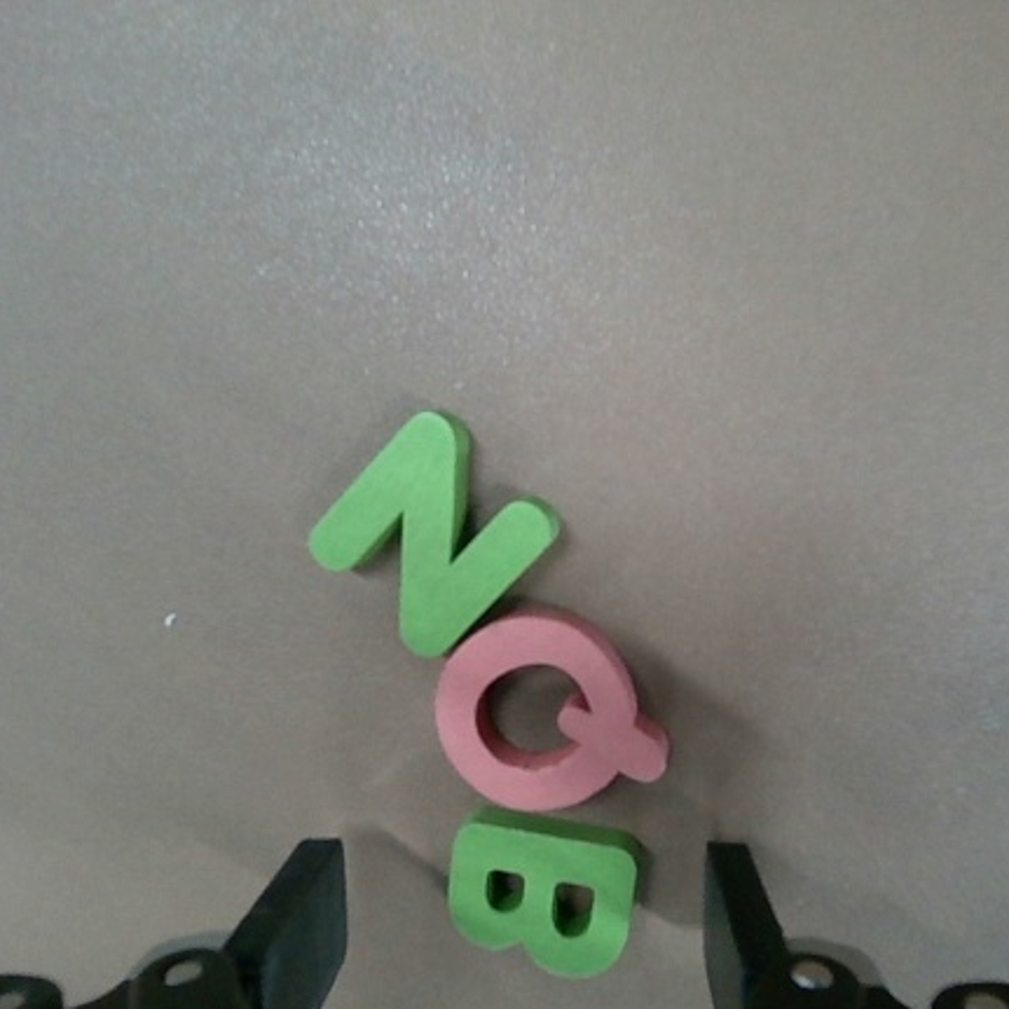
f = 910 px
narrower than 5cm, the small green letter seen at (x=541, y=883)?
Yes
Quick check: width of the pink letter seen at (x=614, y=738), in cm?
I'd say 3.3cm.
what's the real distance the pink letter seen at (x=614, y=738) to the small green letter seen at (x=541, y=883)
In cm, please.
Around 2.9cm.
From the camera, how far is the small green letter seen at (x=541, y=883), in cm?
The camera is 15.2cm from the small green letter seen at (x=541, y=883).
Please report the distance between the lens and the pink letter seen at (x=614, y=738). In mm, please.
Roughly 147mm.
